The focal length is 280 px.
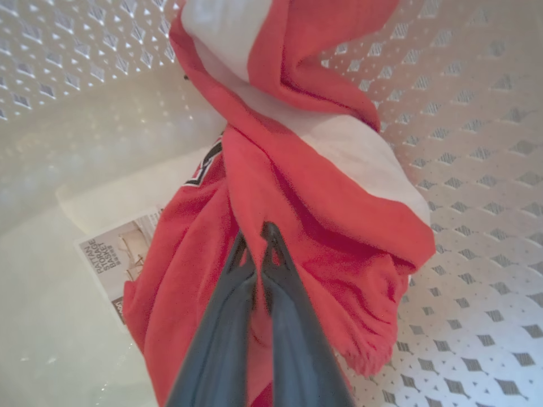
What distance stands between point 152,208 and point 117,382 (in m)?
0.112

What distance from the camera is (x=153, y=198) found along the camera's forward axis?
6.78 inches

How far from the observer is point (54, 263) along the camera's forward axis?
158 millimetres

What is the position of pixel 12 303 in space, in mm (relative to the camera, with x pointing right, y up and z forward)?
(-150, -58, 153)

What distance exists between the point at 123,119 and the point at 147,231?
6.9 cm

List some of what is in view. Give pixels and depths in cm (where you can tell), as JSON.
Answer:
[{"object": "basket", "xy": [475, 169]}, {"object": "sticker", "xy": [107, 255], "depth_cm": 16.6}, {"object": "clothing", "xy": [316, 225]}]

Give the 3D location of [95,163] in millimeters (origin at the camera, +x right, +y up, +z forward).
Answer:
(-103, 23, 159)

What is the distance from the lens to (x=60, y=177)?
152mm

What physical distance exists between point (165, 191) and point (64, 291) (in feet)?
0.272

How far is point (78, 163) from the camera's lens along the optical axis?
0.510 ft

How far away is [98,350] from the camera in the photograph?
0.551 ft

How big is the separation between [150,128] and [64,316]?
0.407 feet

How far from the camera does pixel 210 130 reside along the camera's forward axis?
0.177 metres

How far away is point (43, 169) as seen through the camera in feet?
0.491

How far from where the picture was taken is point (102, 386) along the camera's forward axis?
0.557 ft
